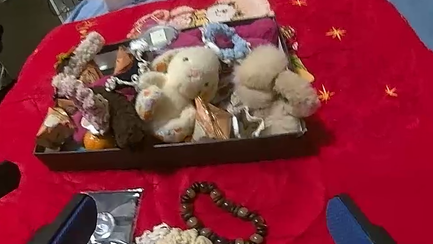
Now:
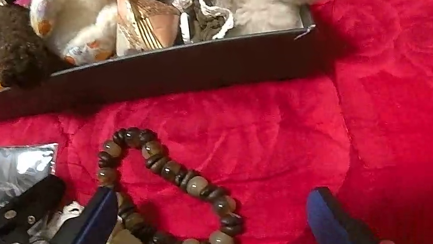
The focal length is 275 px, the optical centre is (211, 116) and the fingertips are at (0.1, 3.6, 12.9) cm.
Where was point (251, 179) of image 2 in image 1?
[271, 208]
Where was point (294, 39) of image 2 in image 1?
[296, 136]
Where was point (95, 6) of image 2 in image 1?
[180, 106]
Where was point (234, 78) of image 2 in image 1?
[263, 156]
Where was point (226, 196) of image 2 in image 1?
[259, 216]
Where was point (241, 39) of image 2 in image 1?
[268, 137]
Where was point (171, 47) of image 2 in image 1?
[230, 139]
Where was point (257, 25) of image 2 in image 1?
[276, 127]
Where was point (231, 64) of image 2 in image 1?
[262, 149]
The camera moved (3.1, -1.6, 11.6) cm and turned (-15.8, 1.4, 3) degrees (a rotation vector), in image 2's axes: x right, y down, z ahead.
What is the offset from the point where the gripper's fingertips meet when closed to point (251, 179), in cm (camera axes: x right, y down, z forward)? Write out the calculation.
In image 1: (271, 208)
Lens distortion: too large to triangulate
Estimated depth ≈ 12.4 cm
Right of the camera = (x - centre x) × depth / focal length = (251 - 211) × 12.4 / 275 = 1.8 cm
Down from the camera = (y - centre y) × depth / focal length = (179 - 116) × 12.4 / 275 = 2.8 cm
From the fingertips = (right, down, depth) - fingertips = (1.8, 2.8, 12.4) - (0.1, 3.6, 12.9) = (1.7, -0.8, -0.5) cm
Between the fingers? yes
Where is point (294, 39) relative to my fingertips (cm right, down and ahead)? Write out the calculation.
In image 1: (296, 136)
Lens distortion: too large to triangulate
Estimated depth ≈ 11.8 cm
Right of the camera ≈ 3.8 cm
Down from the camera ≈ -3.5 cm
From the fingertips = (right, down, depth) - fingertips = (3.8, -3.5, 11.8) - (0.1, 3.6, 12.9) = (3.7, -7.1, -1.1) cm
Between the fingers? no
